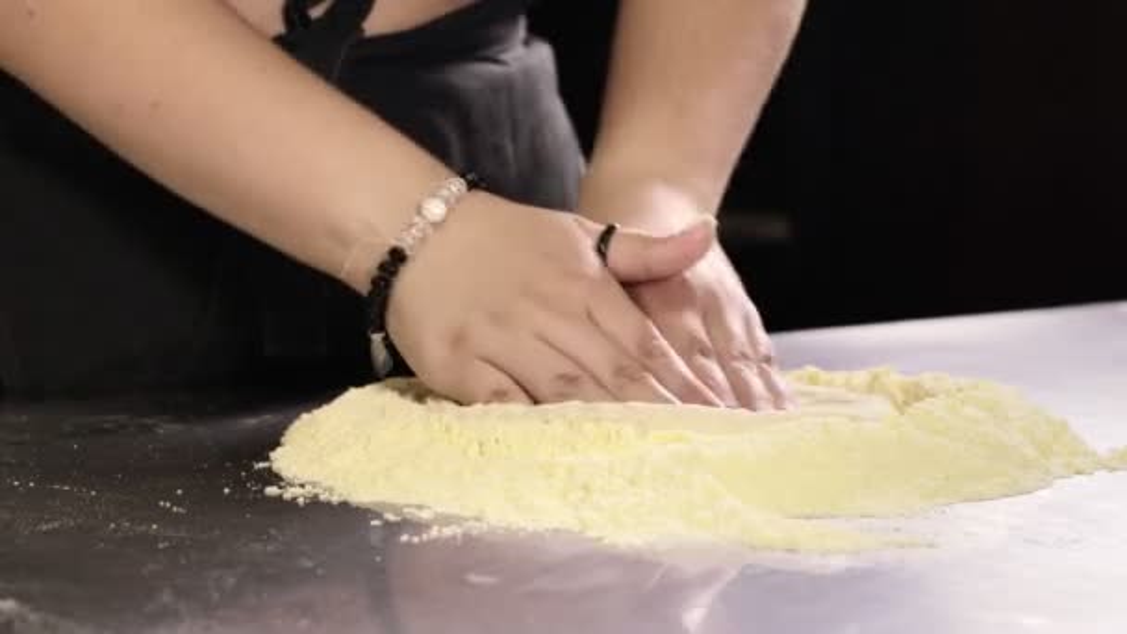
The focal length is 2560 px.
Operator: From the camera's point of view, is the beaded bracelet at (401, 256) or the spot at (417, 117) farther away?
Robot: The spot at (417, 117)
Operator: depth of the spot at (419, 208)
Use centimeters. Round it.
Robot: About 100 centimeters
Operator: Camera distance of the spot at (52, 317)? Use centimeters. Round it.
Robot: About 116 centimeters
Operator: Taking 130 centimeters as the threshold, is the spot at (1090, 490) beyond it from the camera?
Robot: No
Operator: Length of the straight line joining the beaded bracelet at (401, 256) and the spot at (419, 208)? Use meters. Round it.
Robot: About 0.02 meters
